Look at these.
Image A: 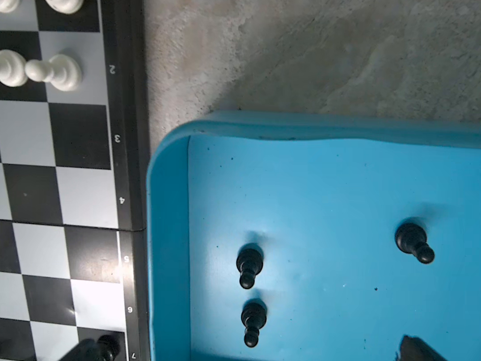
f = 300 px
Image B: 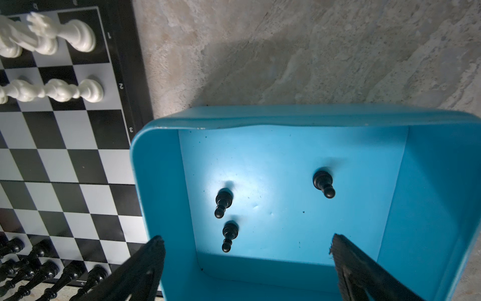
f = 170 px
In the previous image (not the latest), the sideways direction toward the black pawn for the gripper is right.
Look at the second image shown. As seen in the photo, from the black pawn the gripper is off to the left.
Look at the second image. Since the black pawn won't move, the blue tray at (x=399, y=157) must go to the left in the image to meet it.
